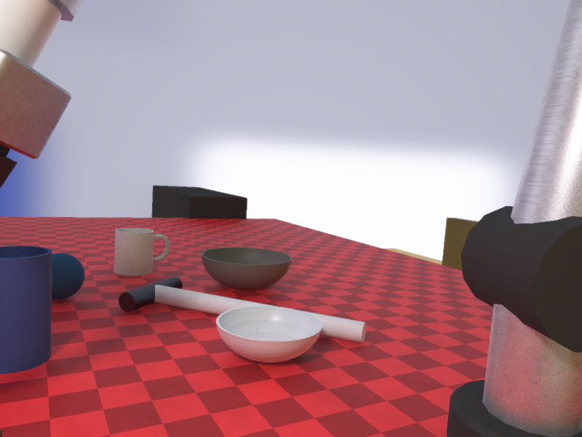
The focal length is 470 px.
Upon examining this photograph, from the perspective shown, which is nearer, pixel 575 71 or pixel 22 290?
pixel 575 71

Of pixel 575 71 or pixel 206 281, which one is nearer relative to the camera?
pixel 575 71

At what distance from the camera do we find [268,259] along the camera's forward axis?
2.819 ft

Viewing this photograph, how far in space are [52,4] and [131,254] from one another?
0.561 metres

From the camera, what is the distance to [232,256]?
861mm

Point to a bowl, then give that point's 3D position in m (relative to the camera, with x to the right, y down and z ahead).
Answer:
(268, 329), at (-0.027, 0.133, 0.557)

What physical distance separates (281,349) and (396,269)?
614mm

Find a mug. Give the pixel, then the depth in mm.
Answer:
(137, 250), 814 mm

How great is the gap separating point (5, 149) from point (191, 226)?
120.2 centimetres

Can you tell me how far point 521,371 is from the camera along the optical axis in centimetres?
32.3

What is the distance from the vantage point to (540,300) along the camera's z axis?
28.9 cm

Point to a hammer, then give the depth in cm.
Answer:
(222, 304), 62.0 cm

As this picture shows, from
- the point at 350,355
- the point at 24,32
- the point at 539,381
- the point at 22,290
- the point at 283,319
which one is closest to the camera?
the point at 24,32

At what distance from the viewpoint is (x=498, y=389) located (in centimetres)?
33.8

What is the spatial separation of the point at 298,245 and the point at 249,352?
2.625 feet

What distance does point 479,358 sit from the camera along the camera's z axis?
1.775ft

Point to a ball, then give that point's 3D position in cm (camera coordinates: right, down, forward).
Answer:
(65, 276), at (-30.5, 7.8, 63.1)

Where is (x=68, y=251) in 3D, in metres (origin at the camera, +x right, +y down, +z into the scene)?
(-0.470, 0.070, 0.981)

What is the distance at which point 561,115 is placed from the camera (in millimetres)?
314

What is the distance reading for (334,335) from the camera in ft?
1.862

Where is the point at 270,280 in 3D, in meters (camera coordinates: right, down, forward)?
(-0.032, 0.101, 0.754)
